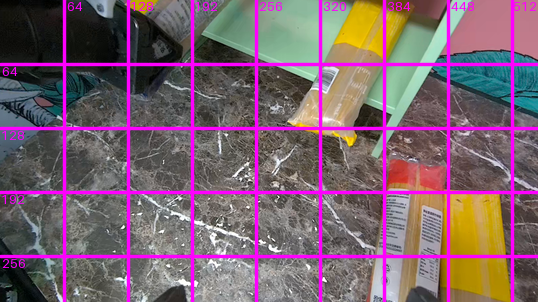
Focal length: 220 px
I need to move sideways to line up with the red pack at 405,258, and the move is 15.2 cm right.
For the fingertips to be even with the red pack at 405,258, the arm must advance 15.5 cm.
